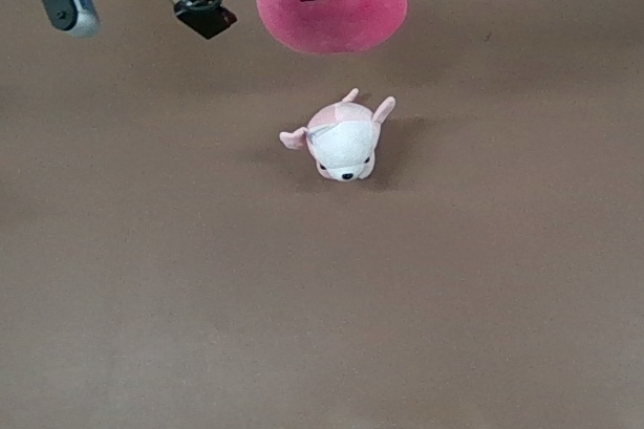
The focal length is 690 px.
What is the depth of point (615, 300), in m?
1.03
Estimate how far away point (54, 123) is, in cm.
115.6
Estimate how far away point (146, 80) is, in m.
1.18
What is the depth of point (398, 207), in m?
1.10
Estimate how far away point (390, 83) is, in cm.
116.8
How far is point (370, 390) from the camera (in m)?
1.00
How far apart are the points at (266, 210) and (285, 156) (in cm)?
9.2
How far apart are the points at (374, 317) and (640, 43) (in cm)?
63.7
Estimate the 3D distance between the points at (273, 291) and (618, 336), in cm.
51.9
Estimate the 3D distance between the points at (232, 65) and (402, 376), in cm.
58.2
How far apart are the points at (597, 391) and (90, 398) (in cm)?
73.0
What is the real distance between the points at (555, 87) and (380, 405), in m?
0.57
